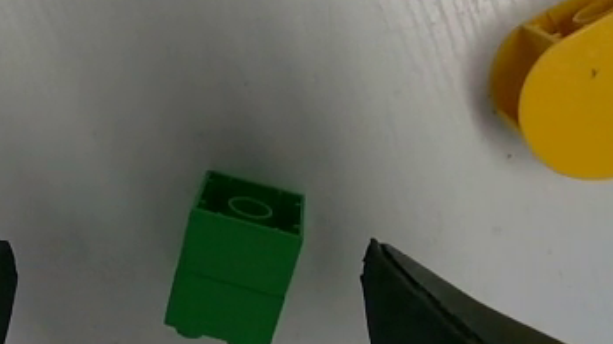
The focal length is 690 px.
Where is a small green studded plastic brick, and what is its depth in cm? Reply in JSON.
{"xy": [241, 248], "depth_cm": 18.8}
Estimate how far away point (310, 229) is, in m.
0.216
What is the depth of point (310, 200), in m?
0.213
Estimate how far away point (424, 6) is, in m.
0.189
